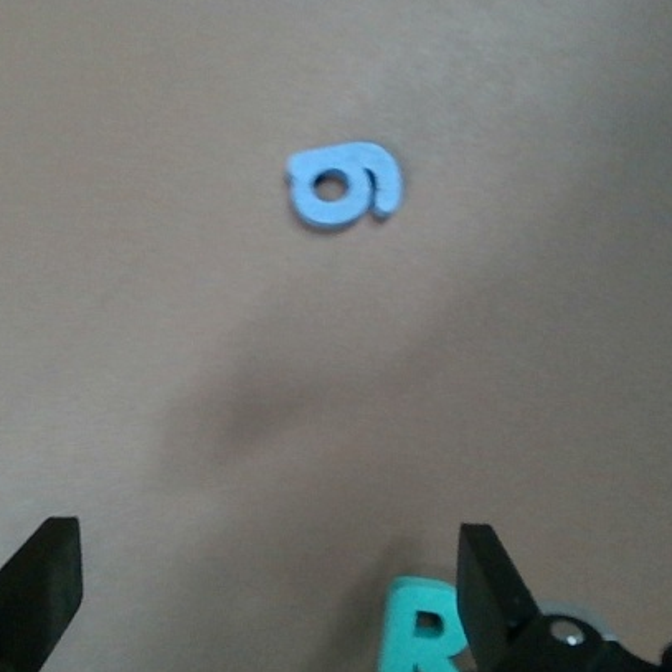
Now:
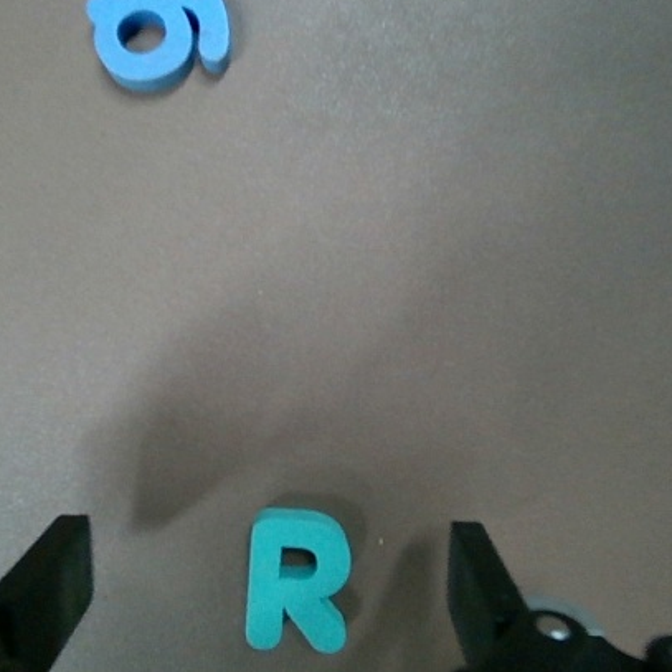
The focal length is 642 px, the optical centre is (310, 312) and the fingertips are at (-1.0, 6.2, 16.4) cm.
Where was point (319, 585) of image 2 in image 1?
[446, 645]
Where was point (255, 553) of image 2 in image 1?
[391, 615]
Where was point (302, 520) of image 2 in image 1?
[434, 589]
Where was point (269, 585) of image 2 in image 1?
[404, 642]
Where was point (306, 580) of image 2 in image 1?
[435, 640]
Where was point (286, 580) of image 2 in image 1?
[418, 639]
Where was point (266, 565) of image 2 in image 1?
[402, 625]
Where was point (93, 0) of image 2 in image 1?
[294, 158]
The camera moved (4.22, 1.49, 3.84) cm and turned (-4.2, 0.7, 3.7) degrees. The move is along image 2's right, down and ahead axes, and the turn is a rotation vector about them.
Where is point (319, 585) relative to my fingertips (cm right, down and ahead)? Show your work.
Same point in image 1: (446, 645)
Lens distortion: small
Without the rotation = (446, 645) rotated by (4.2, -0.7, -3.7) degrees = (452, 578)
Shift in x = 452 − 319 = 133 px
Pixels from centre = 452 − 310 = 142 px
Depth = (focal length × move right − pixels from centre × move ahead) / shift = (642 × 4.22 − 142 × 3.84) / 133 = (2709.24 − 545.28) / 133 = 2163.96 / 133 = 16.3 cm
Right of the camera = (x − centre x) × depth / focal length = (319 − 310) × 16.3 / 642 = 0.2 cm
Down from the camera = (y − centre y) × depth / focal length = (585 − 312) × 16.3 / 642 = 6.9 cm
From the fingertips = (right, down, depth) − fingertips = (0.2, 6.9, 16.3) − (-1.0, 6.2, 16.4) = (1.2, 0.7, -0.1) cm
Is that point where the fingertips would close? yes
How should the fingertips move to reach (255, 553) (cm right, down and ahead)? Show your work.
Same point in image 1: (391, 615)
Lens distortion: small
Without the rotation = (391, 615) rotated by (4.2, -0.7, -3.7) degrees = (398, 554)
Shift in x = 398 − 255 = 143 px
Pixels from centre = 398 − 310 = 88 px
Depth = (focal length × move right − pixels from centre × move ahead) / shift = (642 × 4.22 − 88 × 3.84) / 143 = (2709.24 − 337.92) / 143 = 2371.32 / 143 = 16.6 cm
Right of the camera = (x − centre x) × depth / focal length = (255 − 310) × 16.6 / 642 = -1.4 cm
Down from the camera = (y − centre y) × depth / focal length = (553 − 312) × 16.6 / 642 = 6.2 cm
From the fingertips = (right, down, depth) − fingertips = (-1.4, 6.2, 16.6) − (-1.0, 6.2, 16.4) = (-0.4, 0.0, 0.2) cm
Is that point where the fingertips would close? yes
